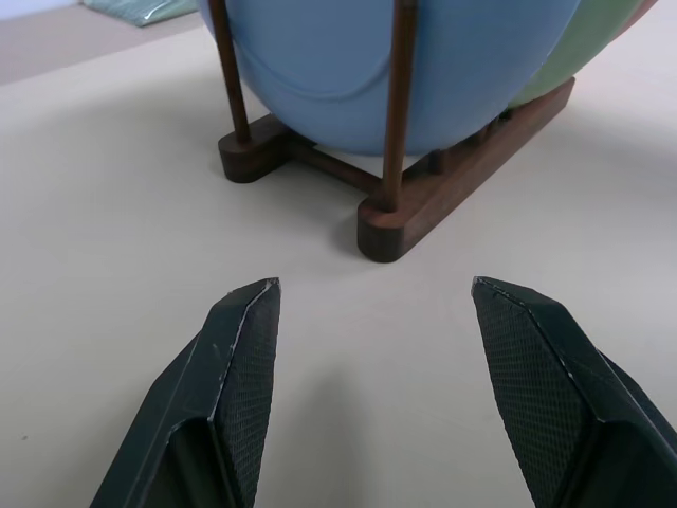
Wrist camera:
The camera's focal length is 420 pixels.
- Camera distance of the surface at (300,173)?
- 22.5 cm
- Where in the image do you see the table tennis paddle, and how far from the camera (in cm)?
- I can't tell, because I don't see any table tennis paddle.
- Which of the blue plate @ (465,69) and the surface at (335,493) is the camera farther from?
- the blue plate @ (465,69)
